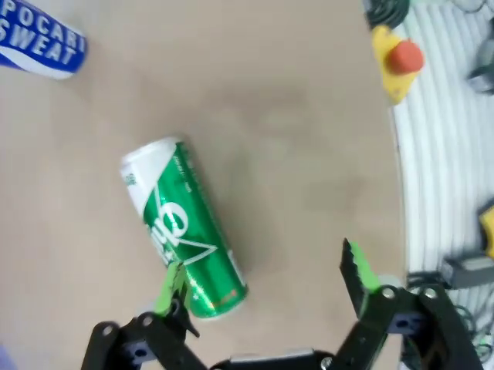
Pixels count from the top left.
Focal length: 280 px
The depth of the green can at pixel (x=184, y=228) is 18.2 centimetres.
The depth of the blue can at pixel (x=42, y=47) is 15.5 centimetres.
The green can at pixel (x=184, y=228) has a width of 4.6 centimetres.
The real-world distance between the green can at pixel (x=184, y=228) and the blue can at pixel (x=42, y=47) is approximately 18.2 centimetres.
